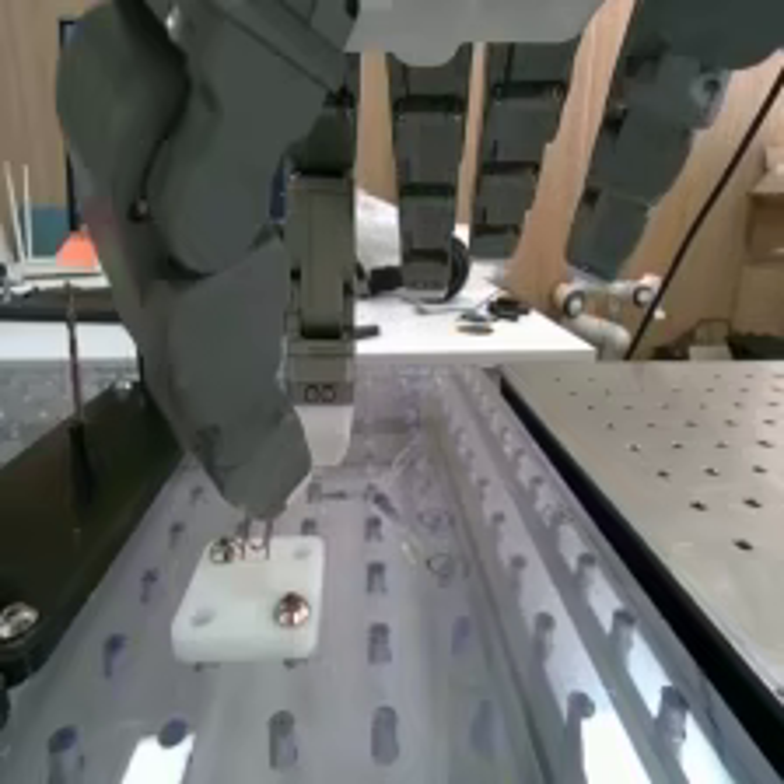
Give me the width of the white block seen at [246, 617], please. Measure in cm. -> 3.9
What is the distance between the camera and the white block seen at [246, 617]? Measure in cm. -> 13.2
